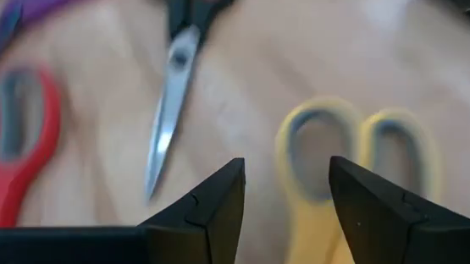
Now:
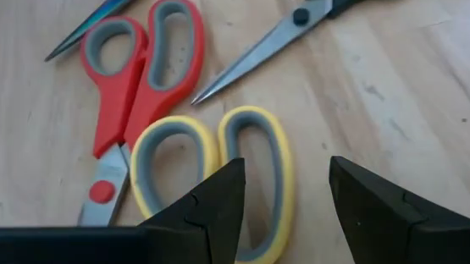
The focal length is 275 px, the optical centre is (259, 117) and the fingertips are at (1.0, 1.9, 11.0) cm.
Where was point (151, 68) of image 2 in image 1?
[0, 145]
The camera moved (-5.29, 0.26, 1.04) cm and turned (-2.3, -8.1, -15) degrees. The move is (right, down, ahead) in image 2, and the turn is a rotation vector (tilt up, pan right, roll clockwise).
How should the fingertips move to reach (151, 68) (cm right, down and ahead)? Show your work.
Same point in image 1: (0, 145)
Lens distortion: small
Corrected for the turn = (0, 145) rotated by (2.3, 8.1, 15) degrees = (67, 76)
Disparity in x = 67 - 151 = -84 px
Pixels from centre = 67 - 259 = -192 px
Depth = (focal length * move right - pixels from centre * move ahead) / disparity = (275 * (-5.29) - (-192) * 1.04) / (-84) = (-1454.75 - (-199.68)) / (-84) = -1255.07 / (-84) = 14.9 cm
Right of the camera = (x - centre x) * depth / focal length = (151 - 259) * 14.9 / 275 = -5.9 cm
Down from the camera = (y - centre y) * depth / focal length = (68 - 117) * 14.9 / 275 = -2.7 cm
Offset = (right, down, depth) - fingertips = (-5.9, -2.7, 14.9) - (1.0, 1.9, 11.0) = (-6.9, -4.6, 3.9) cm
Between the fingers? no
